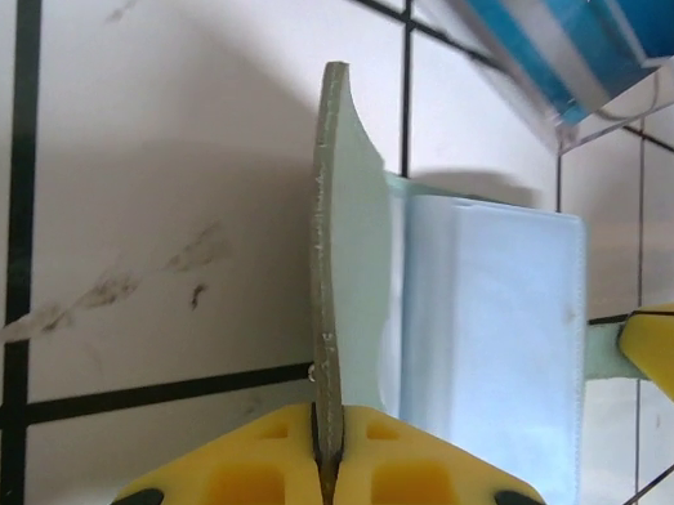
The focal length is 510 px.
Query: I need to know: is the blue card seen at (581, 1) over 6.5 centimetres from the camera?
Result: yep
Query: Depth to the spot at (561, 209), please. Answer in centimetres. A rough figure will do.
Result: That's 22 centimetres.
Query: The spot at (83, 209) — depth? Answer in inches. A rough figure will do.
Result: It's 4 inches away.
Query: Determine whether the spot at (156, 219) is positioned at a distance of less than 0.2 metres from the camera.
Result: yep
